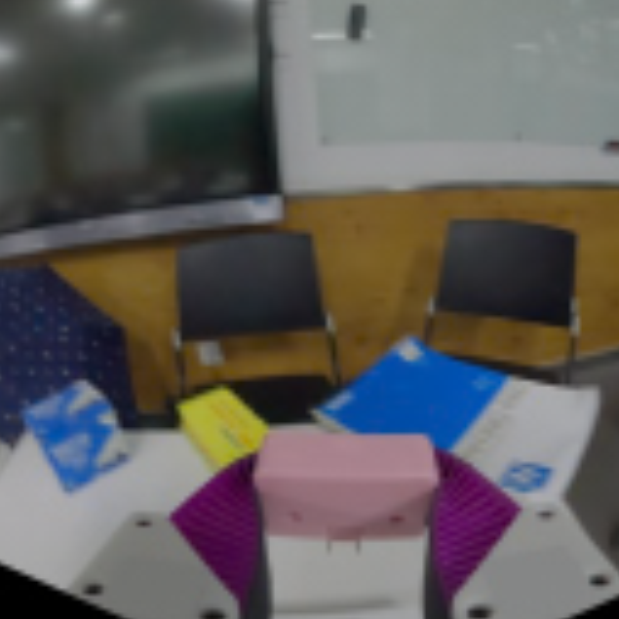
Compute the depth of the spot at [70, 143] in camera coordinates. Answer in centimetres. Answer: Depth: 119 cm.
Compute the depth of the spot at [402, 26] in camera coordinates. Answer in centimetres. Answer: Depth: 120 cm.
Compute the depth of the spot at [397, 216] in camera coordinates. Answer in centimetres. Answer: Depth: 148 cm.
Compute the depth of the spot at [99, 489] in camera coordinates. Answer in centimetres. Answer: Depth: 45 cm.
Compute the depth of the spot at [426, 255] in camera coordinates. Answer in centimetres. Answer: Depth: 155 cm.
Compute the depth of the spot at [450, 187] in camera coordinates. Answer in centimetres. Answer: Depth: 143 cm.
